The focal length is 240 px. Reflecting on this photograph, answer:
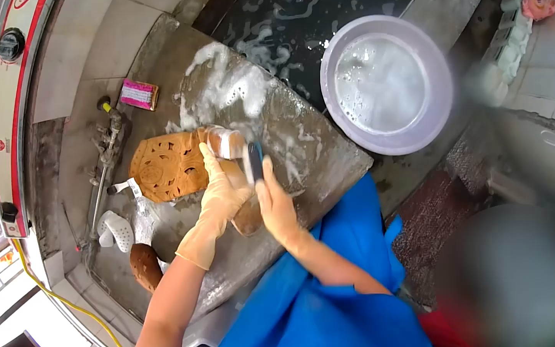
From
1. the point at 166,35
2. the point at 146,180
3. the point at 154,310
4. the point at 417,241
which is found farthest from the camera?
the point at 417,241

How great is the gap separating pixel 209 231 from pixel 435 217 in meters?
1.329

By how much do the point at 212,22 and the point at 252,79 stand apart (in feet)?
0.882

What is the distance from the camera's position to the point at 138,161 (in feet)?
1.770

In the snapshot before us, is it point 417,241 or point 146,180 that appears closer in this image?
point 146,180

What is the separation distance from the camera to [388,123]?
1.536 ft

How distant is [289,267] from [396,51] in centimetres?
50.0

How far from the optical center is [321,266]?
40.4cm

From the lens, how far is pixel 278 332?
247 mm

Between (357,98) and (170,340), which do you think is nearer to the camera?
(170,340)

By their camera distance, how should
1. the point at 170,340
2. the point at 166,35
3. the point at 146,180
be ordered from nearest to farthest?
the point at 170,340 → the point at 166,35 → the point at 146,180

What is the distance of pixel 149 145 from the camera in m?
0.536

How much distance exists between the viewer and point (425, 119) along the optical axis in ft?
1.361

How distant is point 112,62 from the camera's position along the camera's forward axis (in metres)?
0.416

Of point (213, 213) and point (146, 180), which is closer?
point (213, 213)

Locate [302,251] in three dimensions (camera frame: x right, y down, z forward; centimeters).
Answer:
(4.8, 14.2, 41.8)

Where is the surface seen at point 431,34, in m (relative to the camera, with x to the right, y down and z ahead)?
(0.382, -0.324, 0.404)

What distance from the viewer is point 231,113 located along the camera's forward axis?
0.494 metres

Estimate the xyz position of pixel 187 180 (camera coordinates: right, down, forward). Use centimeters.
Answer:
(-20.7, 1.6, 52.0)

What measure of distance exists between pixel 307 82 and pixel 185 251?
50.6 cm

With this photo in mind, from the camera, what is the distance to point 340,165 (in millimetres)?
465

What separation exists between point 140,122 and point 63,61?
295 mm

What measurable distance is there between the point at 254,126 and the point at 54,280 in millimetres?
1084
